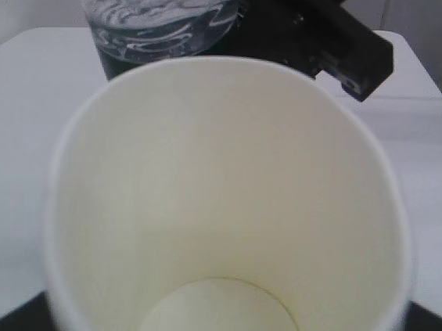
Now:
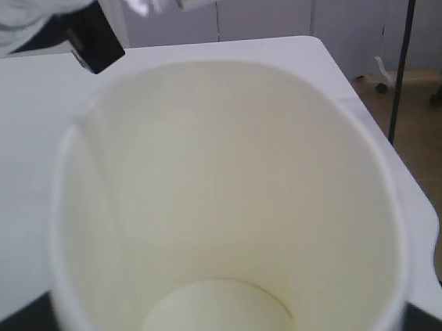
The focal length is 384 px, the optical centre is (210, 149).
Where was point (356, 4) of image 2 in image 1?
[433, 4]
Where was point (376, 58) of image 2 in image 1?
out of view
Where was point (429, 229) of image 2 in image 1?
out of view
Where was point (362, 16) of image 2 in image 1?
[439, 17]
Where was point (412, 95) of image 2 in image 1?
out of view
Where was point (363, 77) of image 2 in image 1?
hidden
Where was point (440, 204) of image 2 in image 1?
out of view
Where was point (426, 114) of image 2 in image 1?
out of view
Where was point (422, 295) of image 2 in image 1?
out of view
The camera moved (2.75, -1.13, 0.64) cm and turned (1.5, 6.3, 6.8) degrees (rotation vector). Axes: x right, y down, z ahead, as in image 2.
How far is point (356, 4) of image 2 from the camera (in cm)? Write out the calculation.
Same point in image 1: (433, 4)
Lens distortion: small
Without the rotation = (433, 4) rotated by (-1.5, -6.3, -6.8) degrees = (361, 1)
Parallax in x = 361 − 356 = 5 px, too small to triangulate
Estimated depth ≈ 161.0 cm
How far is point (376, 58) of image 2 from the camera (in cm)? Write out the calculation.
Same point in image 1: out of view, so can't triangulate
Estimated depth ≈ 177.1 cm
